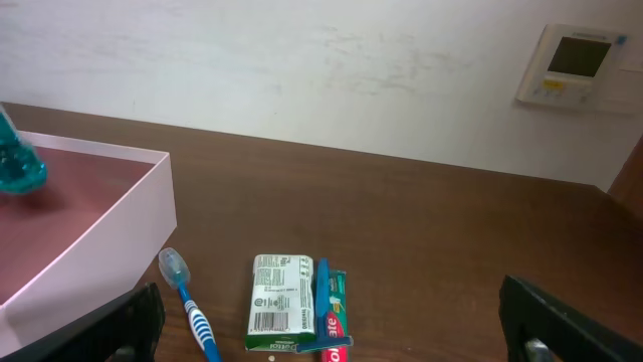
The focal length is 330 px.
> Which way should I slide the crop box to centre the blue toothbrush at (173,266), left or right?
Left.
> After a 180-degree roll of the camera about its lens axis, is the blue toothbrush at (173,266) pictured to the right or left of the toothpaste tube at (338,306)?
Right.
